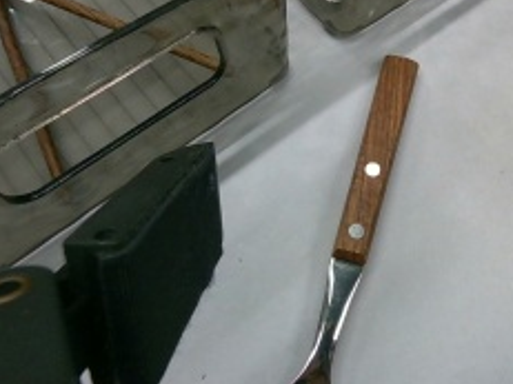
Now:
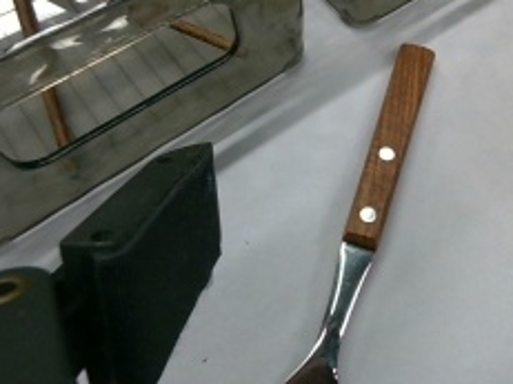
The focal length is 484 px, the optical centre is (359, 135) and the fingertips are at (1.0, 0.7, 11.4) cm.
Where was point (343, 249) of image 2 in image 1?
[332, 265]
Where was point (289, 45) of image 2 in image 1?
[275, 60]
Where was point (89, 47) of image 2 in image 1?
[81, 85]
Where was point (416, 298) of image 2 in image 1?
[404, 309]
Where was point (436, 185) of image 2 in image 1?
[422, 196]
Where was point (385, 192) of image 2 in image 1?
[372, 207]
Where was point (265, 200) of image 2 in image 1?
[256, 218]
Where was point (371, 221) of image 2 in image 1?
[359, 237]
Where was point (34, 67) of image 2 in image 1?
[29, 108]
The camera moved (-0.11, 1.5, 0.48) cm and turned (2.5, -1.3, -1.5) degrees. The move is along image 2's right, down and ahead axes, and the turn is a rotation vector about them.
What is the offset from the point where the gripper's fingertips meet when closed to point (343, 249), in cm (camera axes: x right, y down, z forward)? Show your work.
In image 1: (332, 265)
Lens distortion: small
Without the rotation = (332, 265) rotated by (-2.5, 1.3, 1.5) degrees = (339, 287)
Parallax in y = 287 - 249 = 38 px
Pixels from centre = 287 - 135 = 152 px
Depth = (focal length * move down - pixels from centre * move ahead) / parallax = (484 * 1.5 - 152 * 0.48) / 38 = (726 - 72.96) / 38 = 653.04 / 38 = 17.2 cm
Right of the camera = (x - centre x) * depth / focal length = (343 - 359) * 17.2 / 484 = -0.6 cm
Down from the camera = (y - centre y) * depth / focal length = (249 - 135) * 17.2 / 484 = 4.1 cm
From the fingertips = (right, down, depth) - fingertips = (-0.6, 4.1, 17.2) - (1.0, 0.7, 11.4) = (-1.6, 3.4, 5.8) cm
Between the fingers? no
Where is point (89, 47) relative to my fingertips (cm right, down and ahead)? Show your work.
In image 1: (81, 85)
Lens distortion: small
Without the rotation = (81, 85) rotated by (-2.5, 1.3, 1.5) degrees = (98, 100)
Parallax in y = 100 - 47 = 53 px
Pixels from centre = 100 - 135 = -35 px
Depth = (focal length * move down - pixels from centre * move ahead) / parallax = (484 * 1.5 - (-35) * 0.48) / 53 = (726 - (-16.8)) / 53 = 742.8 / 53 = 14.0 cm
Right of the camera = (x - centre x) * depth / focal length = (89 - 359) * 14.0 / 484 = -7.8 cm
Down from the camera = (y - centre y) * depth / focal length = (47 - 135) * 14.0 / 484 = -2.5 cm
From the fingertips = (right, down, depth) - fingertips = (-7.8, -2.5, 14.0) - (1.0, 0.7, 11.4) = (-8.8, -3.2, 2.6) cm
Between the fingers? no
